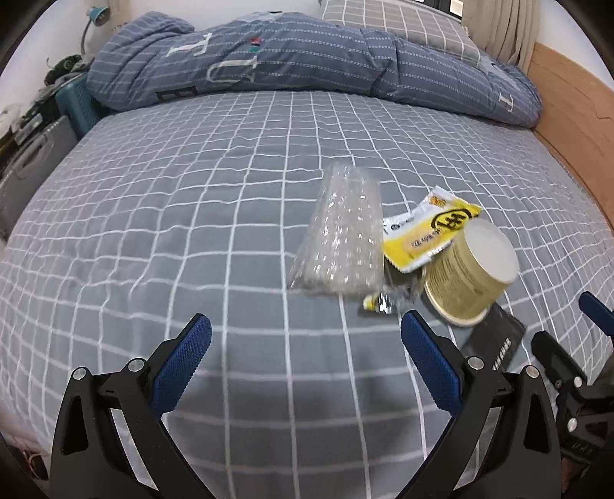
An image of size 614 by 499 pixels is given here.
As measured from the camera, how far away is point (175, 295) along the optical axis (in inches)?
7.16

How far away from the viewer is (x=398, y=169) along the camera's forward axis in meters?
0.318

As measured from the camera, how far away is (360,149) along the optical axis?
0.358 meters

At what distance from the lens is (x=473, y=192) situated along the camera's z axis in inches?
11.86

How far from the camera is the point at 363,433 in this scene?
12.9cm

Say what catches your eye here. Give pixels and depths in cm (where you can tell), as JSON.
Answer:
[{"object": "yellow packet", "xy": [426, 236], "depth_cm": 19.5}, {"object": "clear plastic wrapper", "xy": [340, 234]}]

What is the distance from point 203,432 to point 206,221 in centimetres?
20.4

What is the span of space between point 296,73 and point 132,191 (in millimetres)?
510

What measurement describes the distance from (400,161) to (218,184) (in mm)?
274

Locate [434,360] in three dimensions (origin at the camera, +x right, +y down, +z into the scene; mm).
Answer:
(49, 41, 73)

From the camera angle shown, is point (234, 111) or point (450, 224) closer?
point (450, 224)

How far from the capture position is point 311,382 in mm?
156

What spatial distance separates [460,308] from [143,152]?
0.550 metres

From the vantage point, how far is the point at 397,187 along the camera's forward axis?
287mm

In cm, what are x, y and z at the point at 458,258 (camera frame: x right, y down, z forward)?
(11.9, 0.5, 15.5)

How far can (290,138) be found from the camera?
0.369 meters

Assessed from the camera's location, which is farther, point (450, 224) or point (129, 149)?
point (129, 149)
